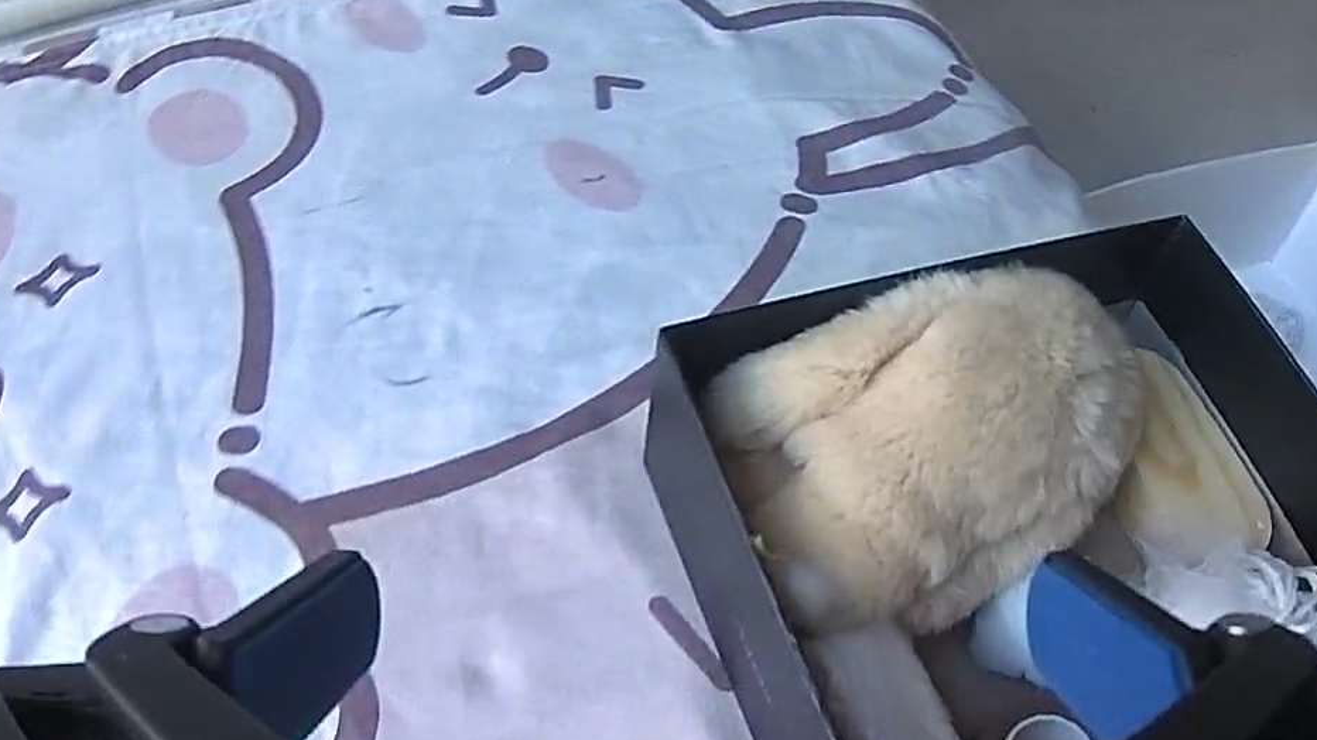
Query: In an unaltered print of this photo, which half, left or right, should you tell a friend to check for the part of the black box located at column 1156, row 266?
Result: Right
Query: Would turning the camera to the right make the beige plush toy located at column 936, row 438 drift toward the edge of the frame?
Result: No
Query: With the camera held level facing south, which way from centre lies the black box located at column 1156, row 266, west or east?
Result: West
